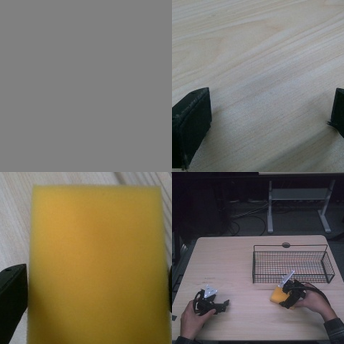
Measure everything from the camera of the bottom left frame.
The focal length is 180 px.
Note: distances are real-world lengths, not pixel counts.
Between the spot at <123, 183> and the spot at <25, 177>, the distance is 0.070 m.
When the spot at <13, 272> and the spot at <123, 183> are compared by camera distance, the farther is the spot at <123, 183>.
In this image, the depth of the spot at <25, 177> is roughly 0.126 m.
From the lens, the spot at <21, 250> is about 0.119 m away.
The camera's distance to the spot at <143, 183> comes out to 0.131 m.
